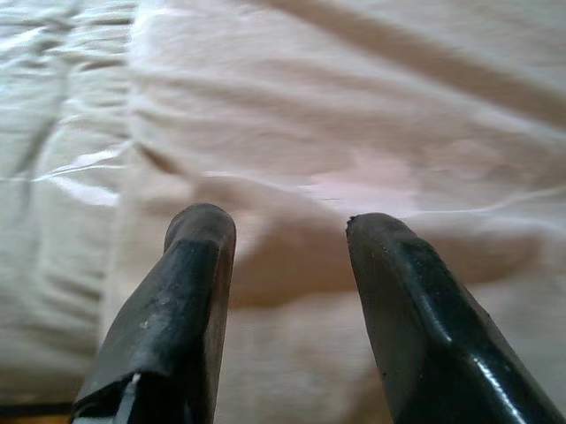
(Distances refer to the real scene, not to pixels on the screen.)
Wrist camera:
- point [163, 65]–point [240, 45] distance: 4.2 cm.
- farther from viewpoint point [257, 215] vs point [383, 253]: Point [257, 215].
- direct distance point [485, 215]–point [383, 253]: 9.8 cm.
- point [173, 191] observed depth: 15.6 cm.
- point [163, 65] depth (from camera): 18.7 cm.
